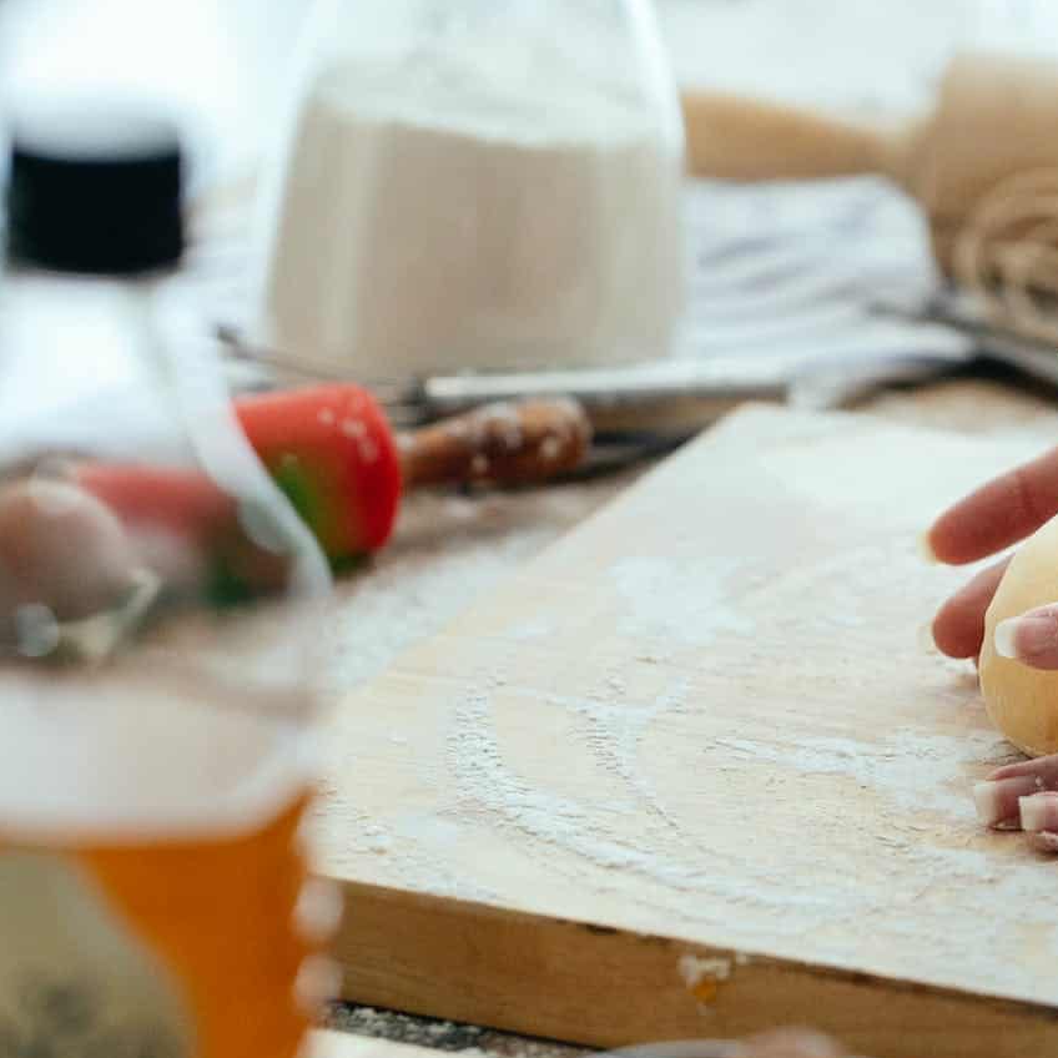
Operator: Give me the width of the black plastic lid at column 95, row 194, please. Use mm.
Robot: 25
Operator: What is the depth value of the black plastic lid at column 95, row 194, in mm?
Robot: 529
